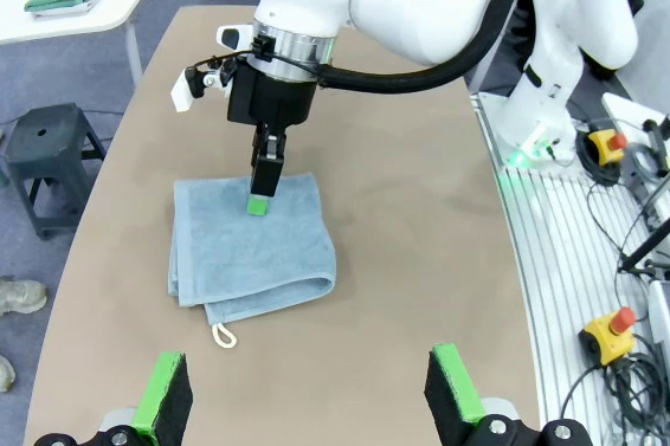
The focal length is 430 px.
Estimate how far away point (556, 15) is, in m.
0.626
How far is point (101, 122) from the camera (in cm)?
183.6
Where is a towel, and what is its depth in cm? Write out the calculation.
Position in the image: (242, 264)
Endpoints: (169, 265), (334, 257)
Apparent size = sqrt((334 - 169)**2 + (265 - 257)**2) = 165 px
Real size ~ 19.8 cm
Depth = focal length * real size / apparent size = 430 * 19.8 / 165 = 51.6 cm
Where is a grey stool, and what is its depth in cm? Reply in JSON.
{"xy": [44, 150], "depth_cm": 119.1}
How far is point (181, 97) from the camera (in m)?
0.423
